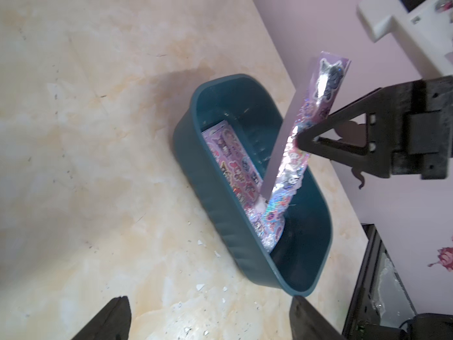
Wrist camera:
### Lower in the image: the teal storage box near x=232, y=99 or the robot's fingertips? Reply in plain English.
The robot's fingertips are lower in the image.

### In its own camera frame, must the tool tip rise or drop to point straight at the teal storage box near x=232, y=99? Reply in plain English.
In my own camera frame, to point at the teal storage box I have to go up.

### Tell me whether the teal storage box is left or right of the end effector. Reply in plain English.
In this image, the teal storage box sits on the gripper's right.

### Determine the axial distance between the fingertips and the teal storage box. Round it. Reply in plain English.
For the fingertips to be even with the teal storage box, the arm must advance 0.27 m.

